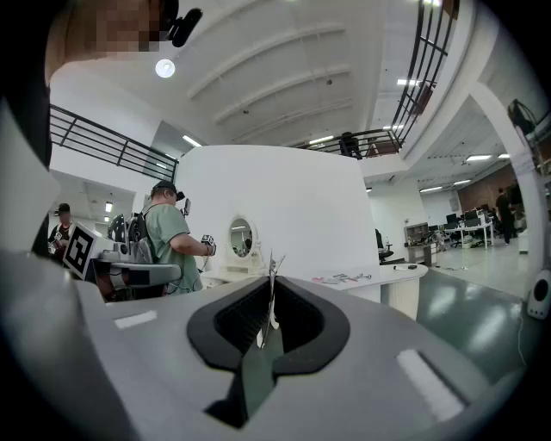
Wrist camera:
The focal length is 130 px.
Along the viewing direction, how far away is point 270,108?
433 cm
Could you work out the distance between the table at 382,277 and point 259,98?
589 cm
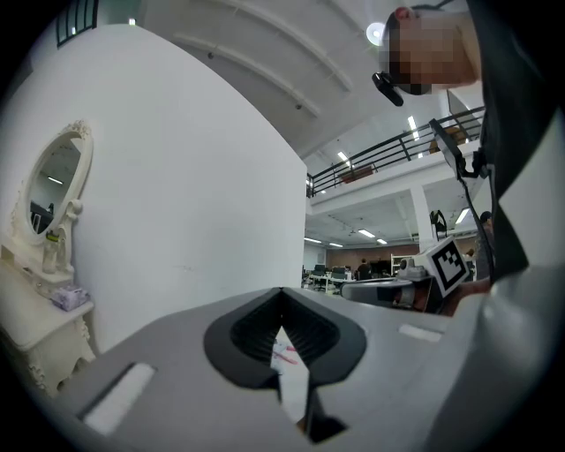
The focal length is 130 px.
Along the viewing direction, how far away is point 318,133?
411 cm
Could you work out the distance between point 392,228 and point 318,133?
435 cm
